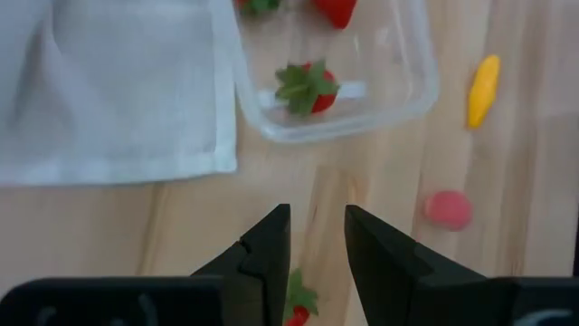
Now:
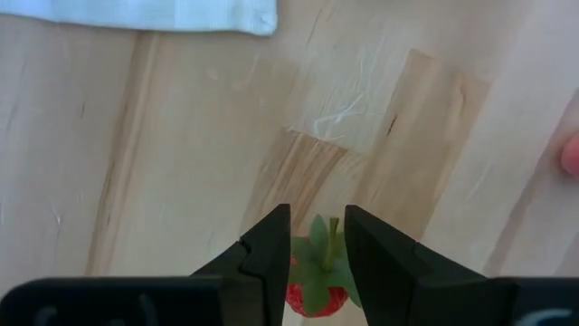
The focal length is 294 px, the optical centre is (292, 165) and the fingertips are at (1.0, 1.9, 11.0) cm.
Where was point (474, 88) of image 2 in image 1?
[360, 180]
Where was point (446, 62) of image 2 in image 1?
[340, 168]
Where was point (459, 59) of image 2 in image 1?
[347, 166]
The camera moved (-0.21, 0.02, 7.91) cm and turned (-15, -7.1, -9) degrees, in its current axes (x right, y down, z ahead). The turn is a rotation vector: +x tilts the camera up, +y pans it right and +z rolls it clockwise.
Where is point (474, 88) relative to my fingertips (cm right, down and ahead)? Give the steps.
Match in image 1: (360, 180)
Lens distortion: small
Corrected for the turn = (360, 180) rotated by (15, 7.1, 9) degrees = (404, 116)
Disparity in x = 404 − 474 = -70 px
Pixels from centre = 404 − 292 = 112 px
Depth = (focal length × move right − pixels from centre × move ahead) / disparity = (294 × (-0.21) − 112 × 7.91) / (-70) = (-61.74 − 885.92) / (-70) = -947.66 / (-70) = 13.5 cm
Right of the camera ≈ 8.5 cm
Down from the camera ≈ -3.6 cm
Offset = (right, down, depth) − fingertips = (8.5, -3.6, 13.5) − (1.0, 1.9, 11.0) = (7.5, -5.5, 2.5) cm
Between the fingers? no
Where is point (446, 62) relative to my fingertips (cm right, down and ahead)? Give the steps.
Match in image 1: (340, 168)
Lens distortion: small
Corrected for the turn = (340, 168) rotated by (15, 7.1, 9) degrees = (386, 100)
Disparity in x = 386 − 446 = -60 px
Pixels from centre = 386 − 292 = 94 px
Depth = (focal length × move right − pixels from centre × move ahead) / disparity = (294 × (-0.21) − 94 × 7.91) / (-60) = (-61.74 − 743.54) / (-60) = -805.28 / (-60) = 13.4 cm
Right of the camera = (x − centre x) × depth / focal length = (446 − 292) × 13.4 / 294 = 7.0 cm
Down from the camera = (y − centre y) × depth / focal length = (62 − 165) × 13.4 / 294 = -4.7 cm
Offset = (right, down, depth) − fingertips = (7.0, -4.7, 13.4) − (1.0, 1.9, 11.0) = (6.0, -6.6, 2.4) cm
Between the fingers? no
